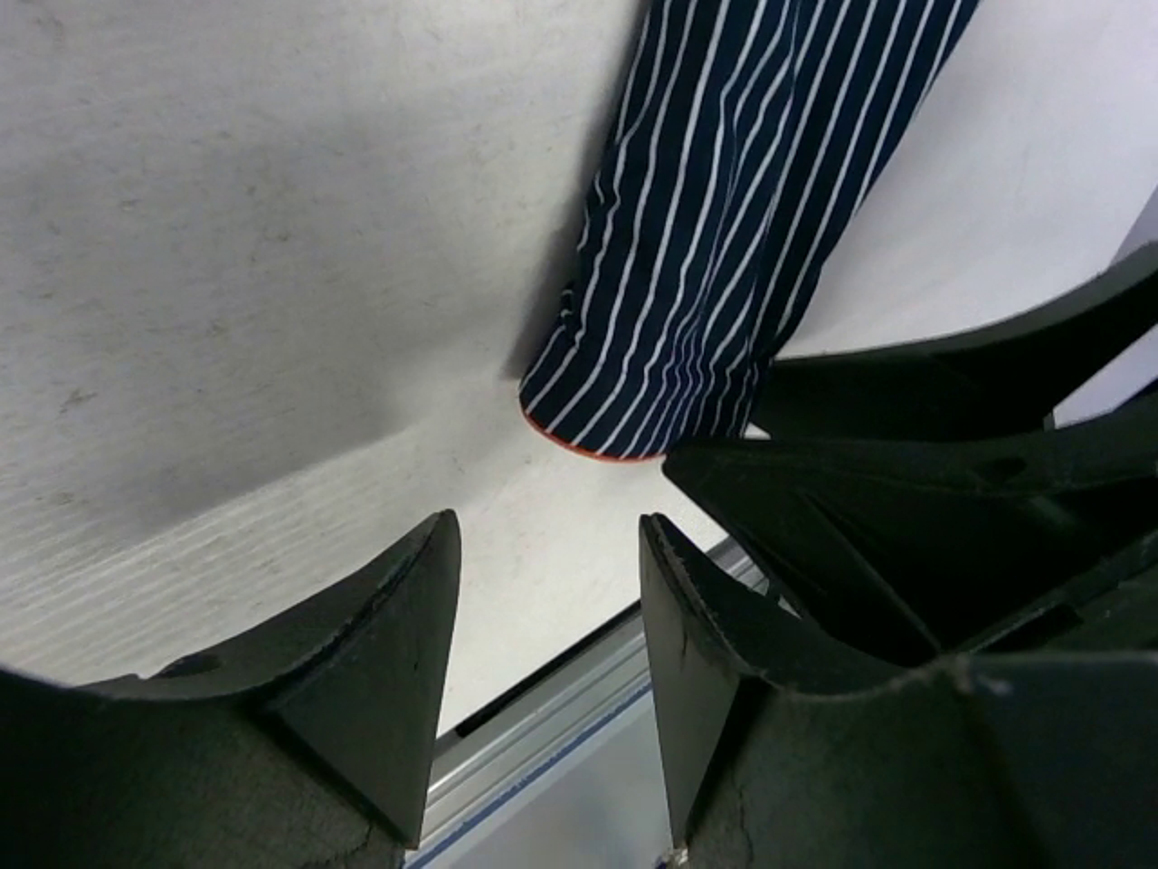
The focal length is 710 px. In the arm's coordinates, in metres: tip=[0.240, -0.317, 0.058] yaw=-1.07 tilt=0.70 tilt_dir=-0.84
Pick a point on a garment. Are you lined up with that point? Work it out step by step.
Garment: at (766, 109)
Where the gripper would land, going straight down: (446, 421)
Offset right in the picture ≈ 0.078 m
Offset up in the picture ≈ 0.062 m
Picture right, in the arm's axes = (cos(yaw), sin(yaw)) = (cos(-1.07), sin(-1.07)) = (0.480, -0.877)
Picture up, in the arm's axes = (-sin(yaw), cos(yaw)) = (0.877, 0.480)
Move = offset right × picture right + offset up × picture up = 0.078 × (0.480, -0.877) + 0.062 × (0.877, 0.480) = (0.092, -0.039) m
Goal = tip + move = (0.240, -0.317) + (0.092, -0.039) = (0.332, -0.356) m
Length of the move = √(0.092² + (-0.039)²) = 0.100 m
Lined up (within 0.02 m)? 0.100 ≥ 0.02, so no
